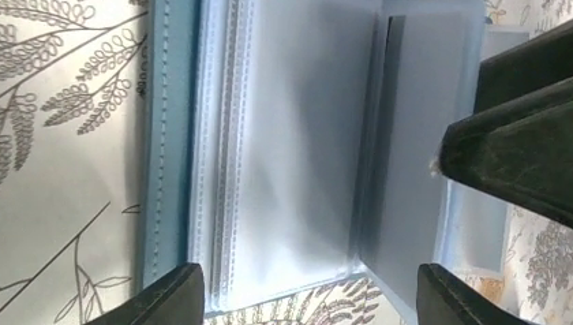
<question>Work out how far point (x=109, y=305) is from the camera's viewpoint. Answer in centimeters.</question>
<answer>15.8 centimeters.</answer>
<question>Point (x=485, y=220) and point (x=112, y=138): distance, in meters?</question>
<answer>0.121 meters.</answer>
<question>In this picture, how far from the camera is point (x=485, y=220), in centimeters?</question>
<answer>19.3 centimeters.</answer>
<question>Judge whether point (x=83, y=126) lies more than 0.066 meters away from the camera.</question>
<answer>Yes.</answer>
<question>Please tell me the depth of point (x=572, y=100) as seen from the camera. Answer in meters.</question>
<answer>0.138 meters.</answer>
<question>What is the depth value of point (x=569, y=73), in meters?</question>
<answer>0.184 meters.</answer>
